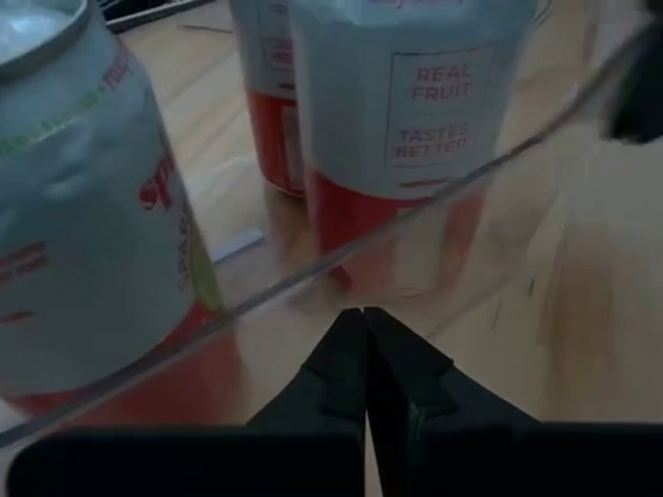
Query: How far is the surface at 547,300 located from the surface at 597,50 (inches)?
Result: 10.2 inches
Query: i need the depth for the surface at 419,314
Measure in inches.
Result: 7.1 inches
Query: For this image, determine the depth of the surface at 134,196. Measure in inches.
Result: 3.9 inches
